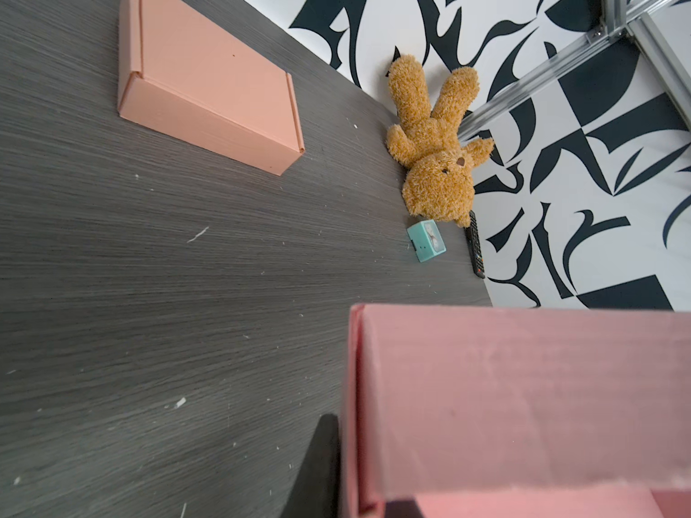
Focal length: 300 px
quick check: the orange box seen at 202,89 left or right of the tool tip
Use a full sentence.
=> The orange box seen at 202,89 lies to the gripper's left.
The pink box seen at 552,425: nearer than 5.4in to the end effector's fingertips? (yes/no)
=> yes
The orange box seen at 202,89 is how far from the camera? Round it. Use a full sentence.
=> The range from the camera to the orange box seen at 202,89 is 10in.
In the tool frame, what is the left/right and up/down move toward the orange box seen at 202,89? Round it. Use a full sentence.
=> To center the orange box seen at 202,89 on the tool axis, the gripper moves 4in left and 4in up.
